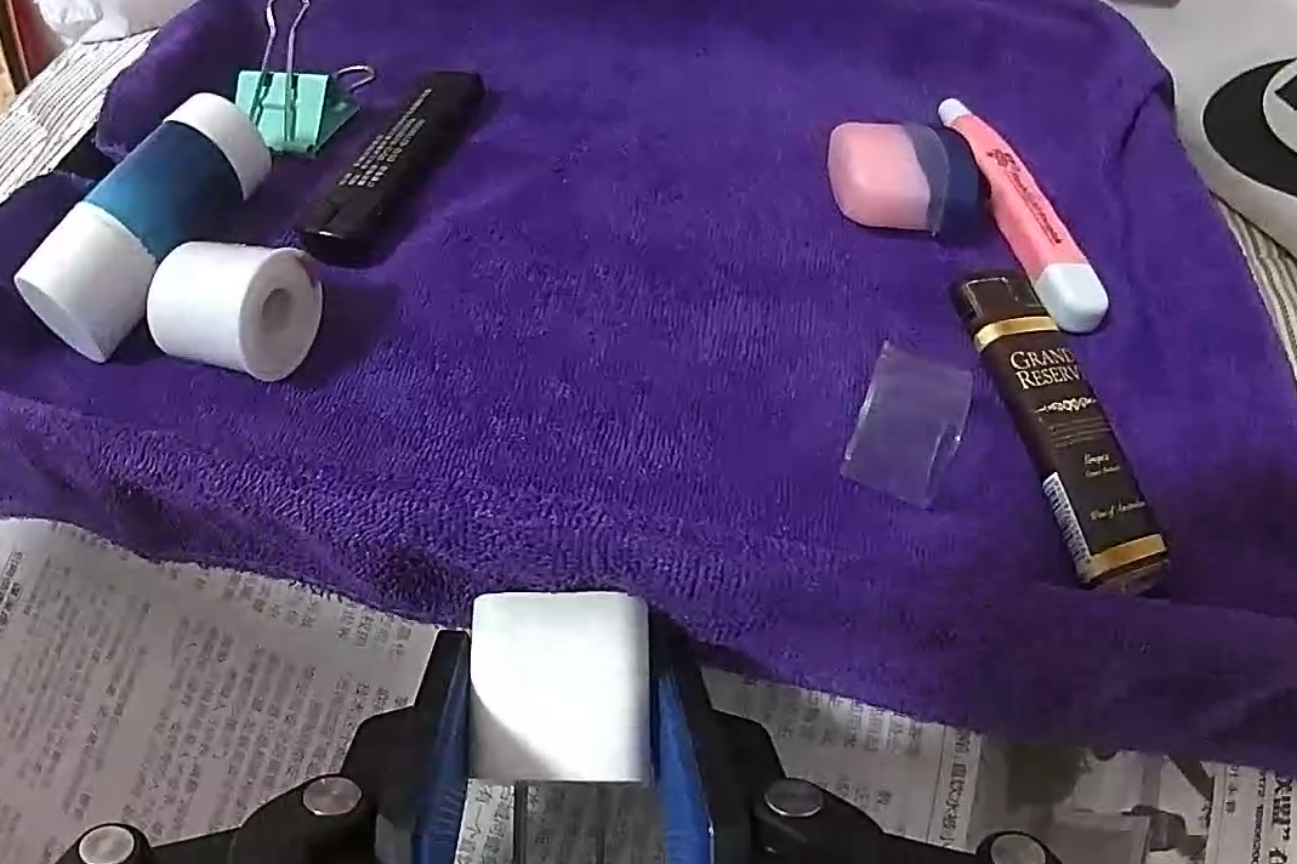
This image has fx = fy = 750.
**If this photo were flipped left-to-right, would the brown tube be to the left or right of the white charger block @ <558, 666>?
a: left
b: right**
a: left

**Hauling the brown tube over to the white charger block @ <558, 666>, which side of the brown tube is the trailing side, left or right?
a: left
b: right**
b: right

